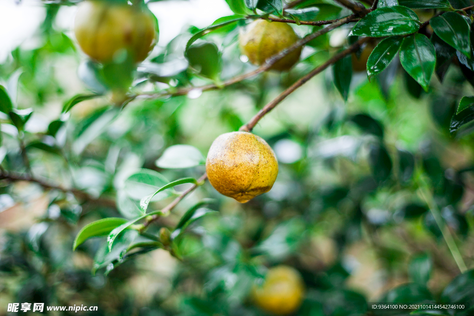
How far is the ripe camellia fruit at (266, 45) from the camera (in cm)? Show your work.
Edge pixels: (239, 46), (301, 46)
True size ≈ 3.4 cm
Size in pixels = 301 - 239 = 62 px
Focal length ≈ 660 px
Depth = focal length × true size / size in pixels = 660 × 3.4 / 62 = 36.2 cm
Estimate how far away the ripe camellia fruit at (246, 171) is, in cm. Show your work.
Edge pixels: (205, 166), (278, 166)
True size ≈ 3.5 cm
Size in pixels = 278 - 205 = 73 px
Depth = focal length × true size / size in pixels = 660 × 3.5 / 73 = 31.6 cm
